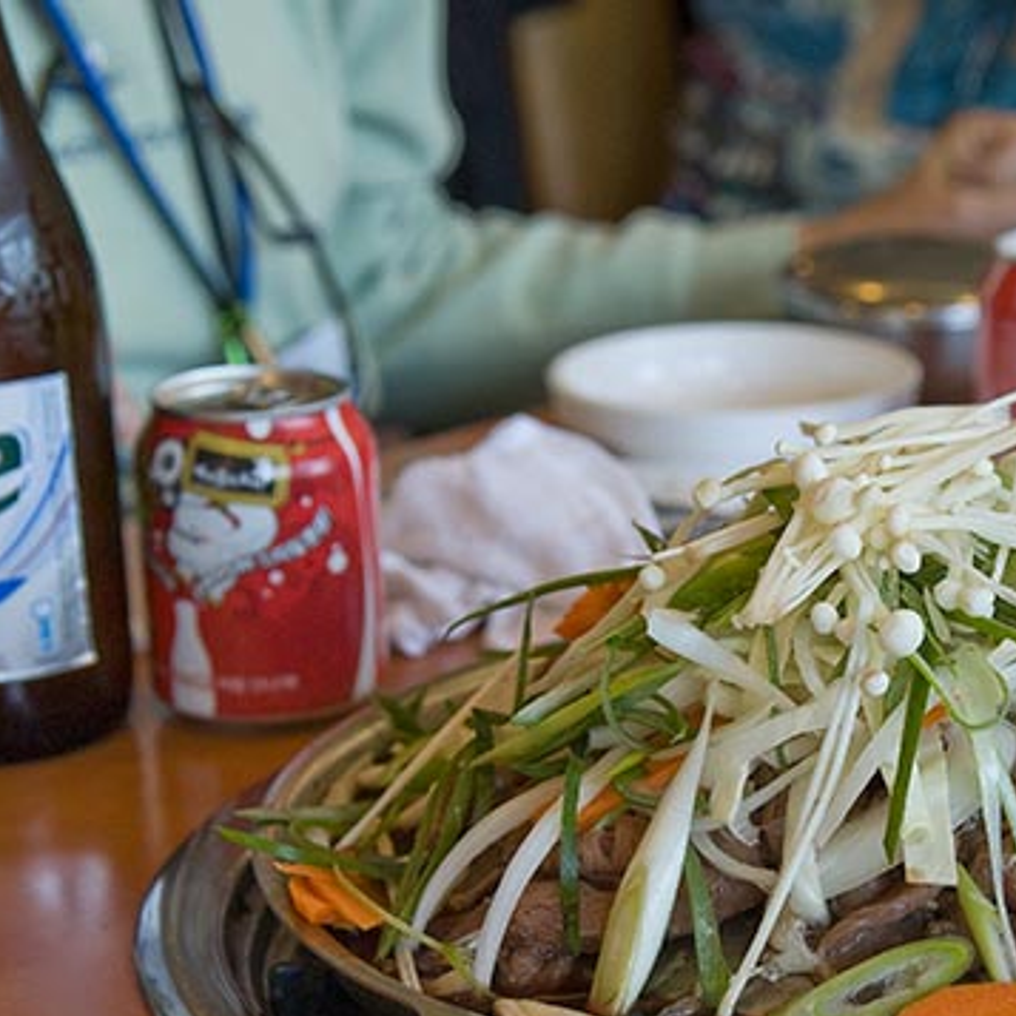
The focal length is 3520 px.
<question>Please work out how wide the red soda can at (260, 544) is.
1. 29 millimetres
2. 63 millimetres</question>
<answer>2.</answer>
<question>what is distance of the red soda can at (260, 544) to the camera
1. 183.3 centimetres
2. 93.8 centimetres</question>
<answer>2.</answer>
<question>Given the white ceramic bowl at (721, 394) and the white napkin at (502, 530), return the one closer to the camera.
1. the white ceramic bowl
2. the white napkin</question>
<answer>2.</answer>
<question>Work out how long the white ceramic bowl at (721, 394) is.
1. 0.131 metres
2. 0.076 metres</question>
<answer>1.</answer>
